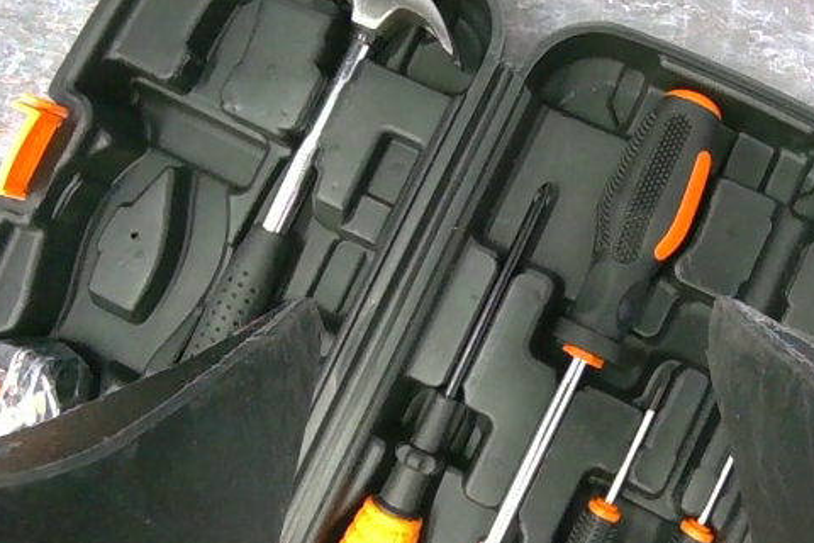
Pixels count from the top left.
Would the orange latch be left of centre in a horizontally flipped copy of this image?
No
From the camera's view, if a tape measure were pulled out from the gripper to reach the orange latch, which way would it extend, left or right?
Left
